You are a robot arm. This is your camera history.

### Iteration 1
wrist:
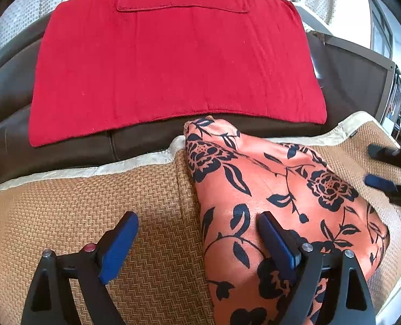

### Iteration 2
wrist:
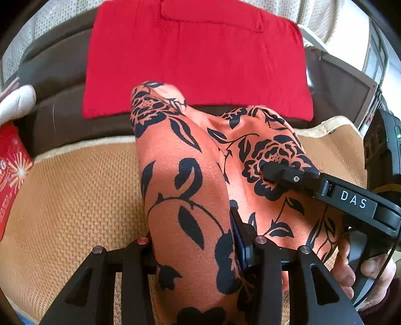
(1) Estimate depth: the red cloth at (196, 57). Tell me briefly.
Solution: Roughly 0.337m.
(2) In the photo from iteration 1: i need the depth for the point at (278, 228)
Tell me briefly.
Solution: Estimated at 0.090m.
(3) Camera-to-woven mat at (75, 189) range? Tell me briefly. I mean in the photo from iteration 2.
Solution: Its depth is about 0.217m.
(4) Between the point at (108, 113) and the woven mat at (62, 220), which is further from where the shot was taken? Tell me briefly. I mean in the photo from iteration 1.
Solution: The point at (108, 113) is the more distant one.
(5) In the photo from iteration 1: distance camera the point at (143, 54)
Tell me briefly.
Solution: Depth: 0.299m.
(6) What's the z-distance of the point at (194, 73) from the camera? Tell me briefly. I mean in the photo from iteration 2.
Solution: About 0.351m.
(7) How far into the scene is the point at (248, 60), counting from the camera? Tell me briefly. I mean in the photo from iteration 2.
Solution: About 0.367m.
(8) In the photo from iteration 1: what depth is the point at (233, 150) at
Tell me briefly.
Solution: Looks like 0.203m.
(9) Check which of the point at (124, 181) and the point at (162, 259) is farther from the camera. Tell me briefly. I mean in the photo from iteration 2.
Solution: Probably the point at (124, 181).
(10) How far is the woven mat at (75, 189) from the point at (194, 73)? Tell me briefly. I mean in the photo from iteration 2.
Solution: Best guess: 0.391m.
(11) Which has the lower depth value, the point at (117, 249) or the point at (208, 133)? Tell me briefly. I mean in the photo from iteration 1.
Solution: It looks like the point at (117, 249) is nearer.
